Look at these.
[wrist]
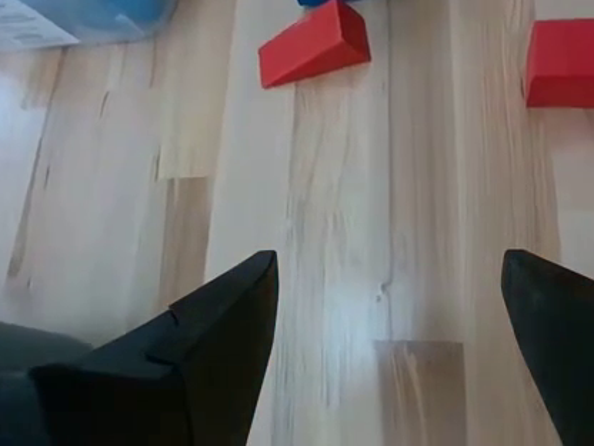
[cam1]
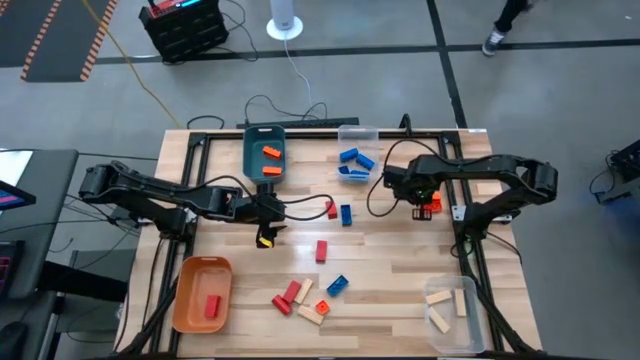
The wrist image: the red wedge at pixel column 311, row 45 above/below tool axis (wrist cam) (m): up by 0.045
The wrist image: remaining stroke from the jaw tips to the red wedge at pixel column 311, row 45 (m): 0.163
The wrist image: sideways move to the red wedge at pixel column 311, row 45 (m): left by 0.029
